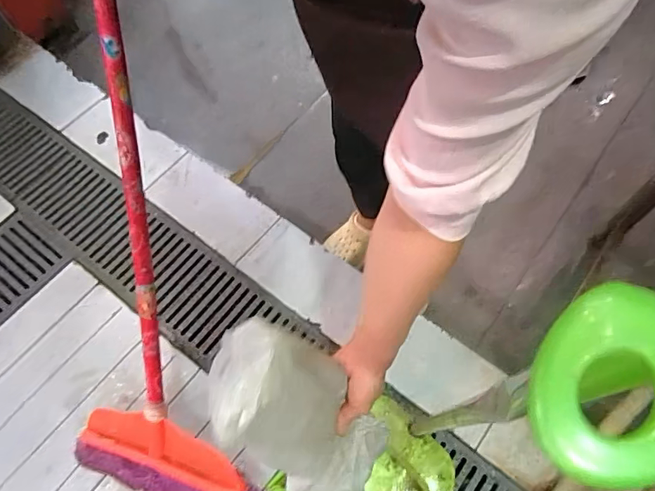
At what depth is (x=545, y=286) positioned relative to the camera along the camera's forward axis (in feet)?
3.686

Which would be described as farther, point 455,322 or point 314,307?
point 455,322

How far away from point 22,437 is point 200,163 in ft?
2.198

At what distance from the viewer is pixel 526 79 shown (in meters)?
0.246

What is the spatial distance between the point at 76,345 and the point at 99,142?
0.506 metres

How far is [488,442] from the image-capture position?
2.686 ft

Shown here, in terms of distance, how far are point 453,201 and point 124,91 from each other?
0.368 m

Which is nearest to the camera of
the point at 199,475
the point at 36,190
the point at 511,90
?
the point at 511,90

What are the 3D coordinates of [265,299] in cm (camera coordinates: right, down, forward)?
(-12.7, 11.5, 96.9)

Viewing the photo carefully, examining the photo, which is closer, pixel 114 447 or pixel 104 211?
pixel 114 447

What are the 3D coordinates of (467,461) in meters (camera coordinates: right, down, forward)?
(0.256, 0.392, 0.812)

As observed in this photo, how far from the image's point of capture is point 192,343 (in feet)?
3.070

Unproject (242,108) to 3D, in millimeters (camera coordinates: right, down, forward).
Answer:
(-285, -466, 1583)

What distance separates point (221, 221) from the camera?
1.065 meters

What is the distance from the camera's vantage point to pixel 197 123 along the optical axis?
60.24 inches

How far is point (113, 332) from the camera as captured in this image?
961 mm

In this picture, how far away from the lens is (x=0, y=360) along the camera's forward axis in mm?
957

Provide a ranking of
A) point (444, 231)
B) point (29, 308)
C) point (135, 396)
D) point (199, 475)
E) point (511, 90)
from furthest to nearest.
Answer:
point (29, 308) > point (135, 396) > point (199, 475) > point (444, 231) > point (511, 90)

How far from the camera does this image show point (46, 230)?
1.062 m

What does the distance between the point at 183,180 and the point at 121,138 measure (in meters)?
0.645

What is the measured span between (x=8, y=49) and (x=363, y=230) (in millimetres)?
1058

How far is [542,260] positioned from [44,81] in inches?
55.03

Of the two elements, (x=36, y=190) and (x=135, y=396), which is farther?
(x=36, y=190)
